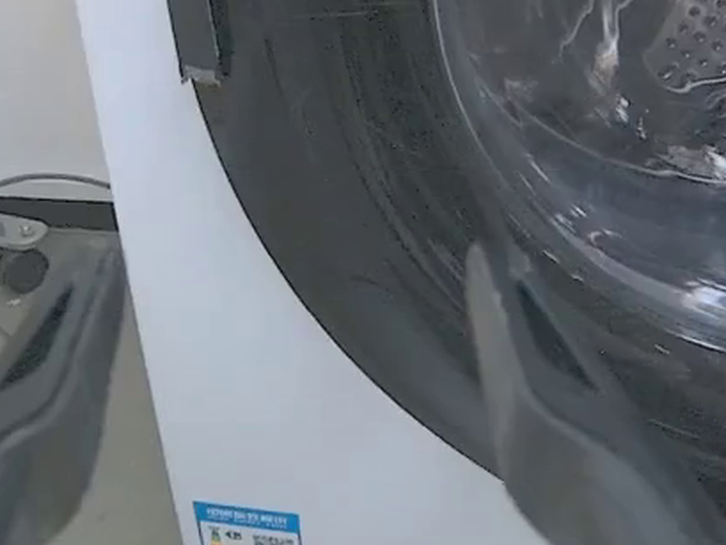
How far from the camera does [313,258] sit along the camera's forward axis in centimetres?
39.1

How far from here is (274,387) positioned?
48.1cm

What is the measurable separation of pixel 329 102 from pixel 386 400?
18.4 centimetres

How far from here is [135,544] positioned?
70.5cm

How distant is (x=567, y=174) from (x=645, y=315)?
0.074 meters

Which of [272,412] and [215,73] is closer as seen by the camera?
[215,73]

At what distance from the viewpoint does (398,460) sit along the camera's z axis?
1.635 ft

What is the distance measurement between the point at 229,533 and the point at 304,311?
192 mm

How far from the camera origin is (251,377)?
1.573ft

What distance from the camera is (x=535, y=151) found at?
1.341 feet

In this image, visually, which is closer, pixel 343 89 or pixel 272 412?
pixel 343 89

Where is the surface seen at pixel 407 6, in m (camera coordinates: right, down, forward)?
(0.018, -0.110, 0.355)

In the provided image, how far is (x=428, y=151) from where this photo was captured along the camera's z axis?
1.249ft

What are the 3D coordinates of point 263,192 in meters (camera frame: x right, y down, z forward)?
(-0.044, -0.035, 0.377)

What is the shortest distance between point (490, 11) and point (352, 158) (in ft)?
0.287

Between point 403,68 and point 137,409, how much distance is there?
0.562 meters

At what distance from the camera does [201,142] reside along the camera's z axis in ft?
1.304

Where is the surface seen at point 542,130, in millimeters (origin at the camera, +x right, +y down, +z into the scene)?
(83, -66, 406)

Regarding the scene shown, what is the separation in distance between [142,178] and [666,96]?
0.250 metres

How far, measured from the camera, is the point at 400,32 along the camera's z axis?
0.358 metres
